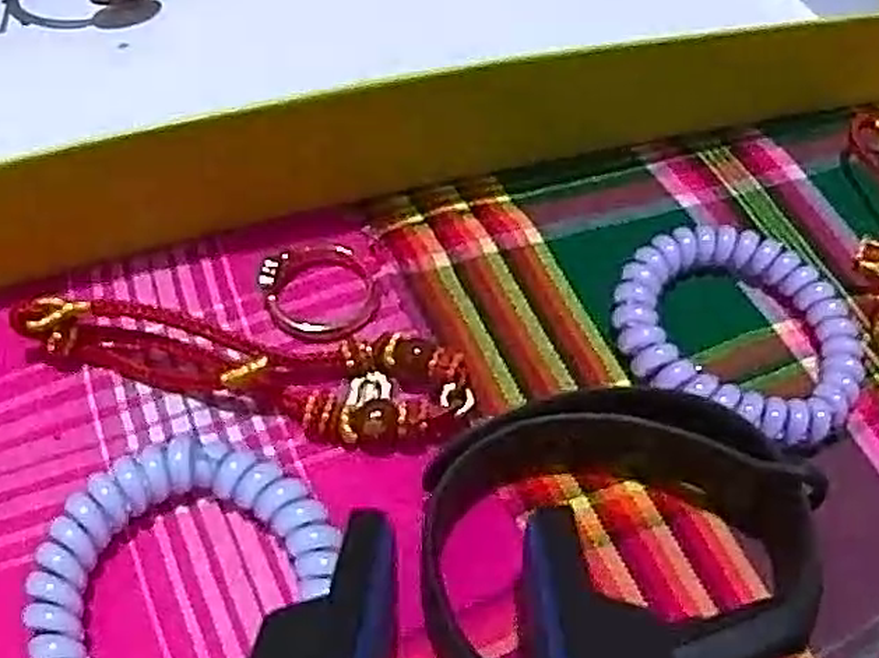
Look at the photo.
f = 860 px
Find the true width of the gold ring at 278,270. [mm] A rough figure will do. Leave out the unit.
23
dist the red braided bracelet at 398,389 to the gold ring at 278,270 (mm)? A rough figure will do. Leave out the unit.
37
